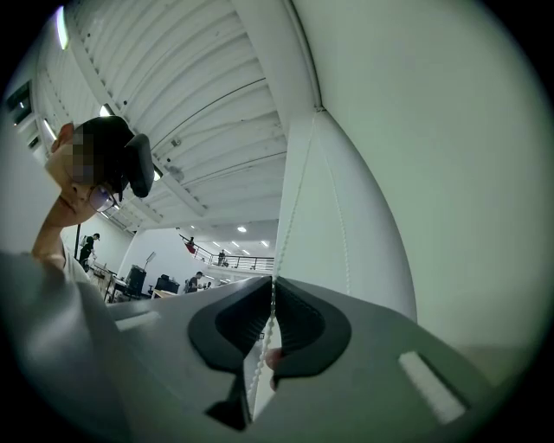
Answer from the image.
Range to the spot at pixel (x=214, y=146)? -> The depth of the spot at pixel (x=214, y=146) is 1.3 metres.
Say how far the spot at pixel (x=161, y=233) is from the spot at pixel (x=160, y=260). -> The distance separating the spot at pixel (x=161, y=233) and the spot at pixel (x=160, y=260) is roughly 0.9 metres.
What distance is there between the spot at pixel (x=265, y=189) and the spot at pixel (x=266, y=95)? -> Taking depth into account, the spot at pixel (x=265, y=189) and the spot at pixel (x=266, y=95) are 1.1 metres apart.
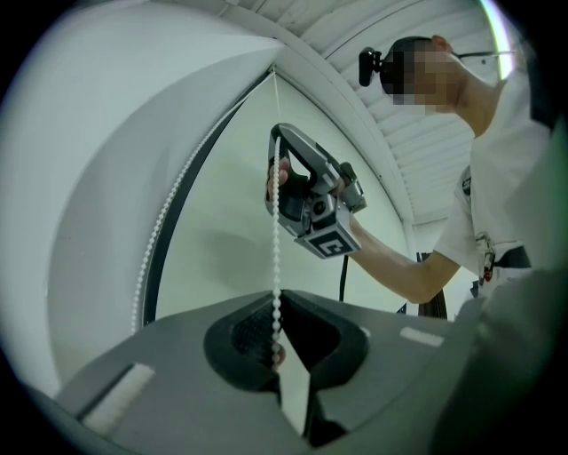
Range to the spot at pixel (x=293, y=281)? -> The depth of the spot at pixel (x=293, y=281) is 0.3 metres.
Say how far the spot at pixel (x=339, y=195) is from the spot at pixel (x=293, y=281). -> The distance separating the spot at pixel (x=339, y=195) and the spot at pixel (x=293, y=281) is roughly 0.3 metres.
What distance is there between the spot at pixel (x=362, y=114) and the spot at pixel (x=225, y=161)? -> Taking depth into account, the spot at pixel (x=362, y=114) and the spot at pixel (x=225, y=161) are 1.4 metres apart.
